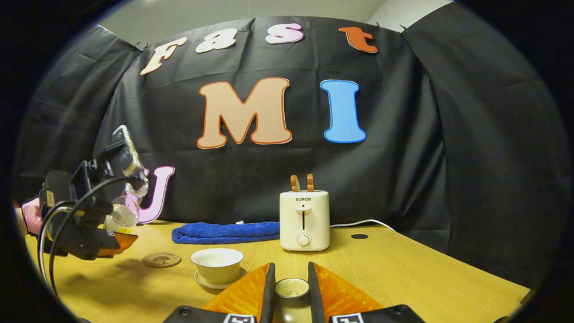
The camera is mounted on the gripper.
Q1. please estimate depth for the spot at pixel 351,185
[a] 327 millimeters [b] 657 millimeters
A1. [b]

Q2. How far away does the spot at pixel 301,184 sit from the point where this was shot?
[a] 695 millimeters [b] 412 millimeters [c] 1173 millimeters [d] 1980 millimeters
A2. [a]

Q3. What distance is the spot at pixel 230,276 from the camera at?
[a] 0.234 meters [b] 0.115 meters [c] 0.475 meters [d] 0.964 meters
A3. [a]

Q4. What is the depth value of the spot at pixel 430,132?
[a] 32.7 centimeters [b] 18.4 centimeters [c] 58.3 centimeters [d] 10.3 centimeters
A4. [c]

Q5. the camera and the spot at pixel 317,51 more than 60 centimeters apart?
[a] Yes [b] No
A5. [a]

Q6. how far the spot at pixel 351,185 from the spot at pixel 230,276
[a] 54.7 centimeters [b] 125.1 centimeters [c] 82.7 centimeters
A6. [a]

